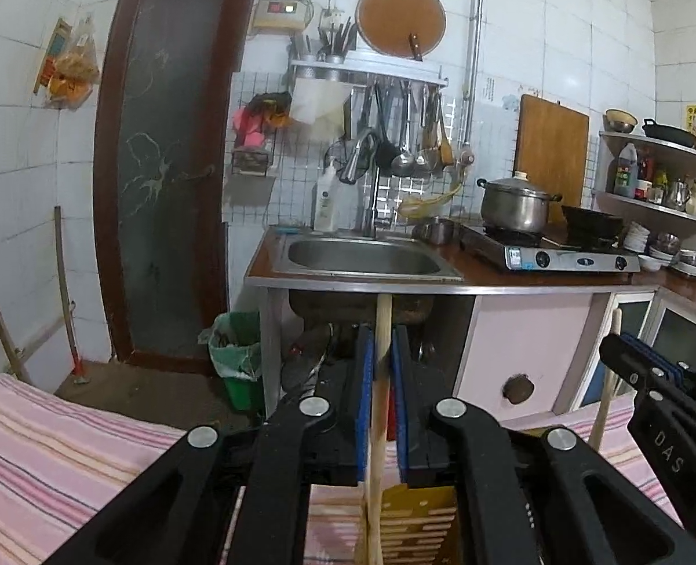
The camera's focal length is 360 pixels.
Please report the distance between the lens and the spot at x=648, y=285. Its depth is about 104.2 cm.
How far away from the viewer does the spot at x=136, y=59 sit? Roughly 107.1 cm.
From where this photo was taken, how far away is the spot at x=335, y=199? Roughly 130.1 cm.
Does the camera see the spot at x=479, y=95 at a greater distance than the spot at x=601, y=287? yes
